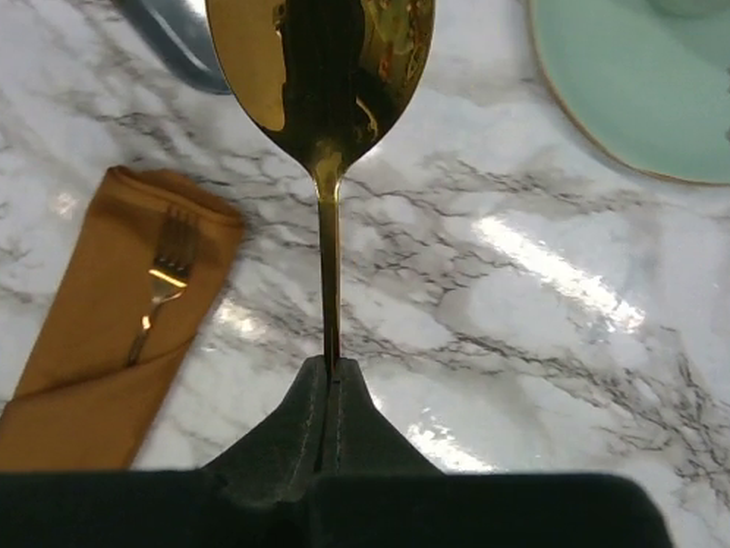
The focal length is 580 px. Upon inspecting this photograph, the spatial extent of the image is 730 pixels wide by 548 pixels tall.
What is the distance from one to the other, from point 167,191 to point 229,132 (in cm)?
5.1

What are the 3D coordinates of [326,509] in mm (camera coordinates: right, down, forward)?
(-2, 14, 34)

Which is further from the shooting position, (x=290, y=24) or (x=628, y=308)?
(x=628, y=308)

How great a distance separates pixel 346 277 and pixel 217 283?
0.075m

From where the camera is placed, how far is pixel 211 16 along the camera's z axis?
10.4cm

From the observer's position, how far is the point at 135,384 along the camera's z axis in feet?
1.112

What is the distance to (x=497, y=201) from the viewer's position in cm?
32.6

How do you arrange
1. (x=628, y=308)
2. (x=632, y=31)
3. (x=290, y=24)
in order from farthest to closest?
1. (x=628, y=308)
2. (x=632, y=31)
3. (x=290, y=24)

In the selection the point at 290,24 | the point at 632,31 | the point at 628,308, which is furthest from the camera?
the point at 628,308

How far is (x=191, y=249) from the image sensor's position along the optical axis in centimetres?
32.8

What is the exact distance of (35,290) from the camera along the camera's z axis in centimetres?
35.9

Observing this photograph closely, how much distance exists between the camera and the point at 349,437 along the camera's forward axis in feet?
0.300

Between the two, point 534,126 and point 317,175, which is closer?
point 317,175

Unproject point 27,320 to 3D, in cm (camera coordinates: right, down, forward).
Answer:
(-21.7, 3.0, 36.2)

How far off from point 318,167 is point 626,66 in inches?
9.85

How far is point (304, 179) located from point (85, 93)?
142 mm

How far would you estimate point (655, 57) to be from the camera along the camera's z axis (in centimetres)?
30.4

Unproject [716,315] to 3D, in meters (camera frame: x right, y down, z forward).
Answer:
(0.197, 0.023, 0.322)

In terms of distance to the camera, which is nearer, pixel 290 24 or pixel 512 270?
pixel 290 24

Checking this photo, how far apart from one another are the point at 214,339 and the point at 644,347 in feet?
0.829

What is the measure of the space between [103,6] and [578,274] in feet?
1.032

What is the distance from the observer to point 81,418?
0.343 m

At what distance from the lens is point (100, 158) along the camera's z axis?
34.6 cm
